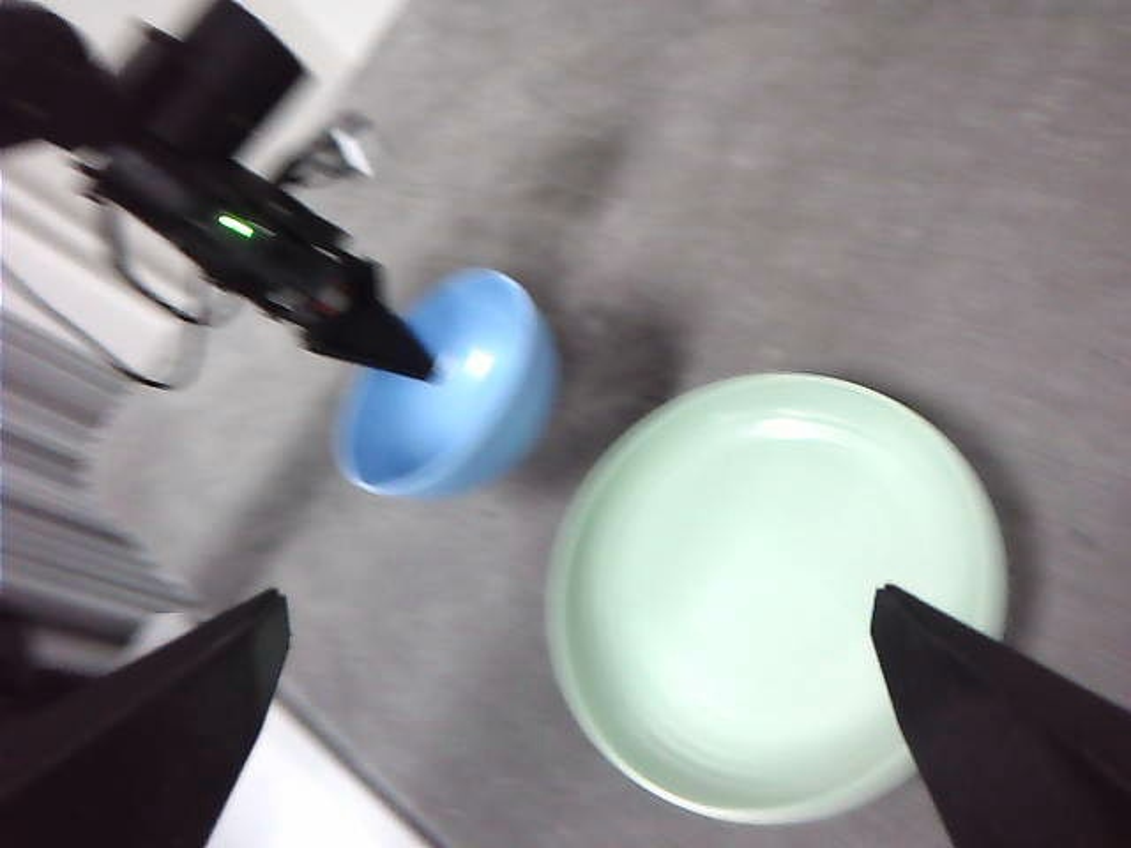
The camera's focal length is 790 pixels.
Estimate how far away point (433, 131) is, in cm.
70.1
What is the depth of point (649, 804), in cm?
36.0
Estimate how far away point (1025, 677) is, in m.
0.091
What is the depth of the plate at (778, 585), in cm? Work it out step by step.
Actual span ≈ 19.9 cm
Edge pixels: (645, 787), (894, 401)
Span in the image = sqrt((894 - 645)^2 + (787 - 401)^2) = 459 px
Distance = focal length * actual span / span in the image = 790 * 19.9 / 459 = 34.3 cm
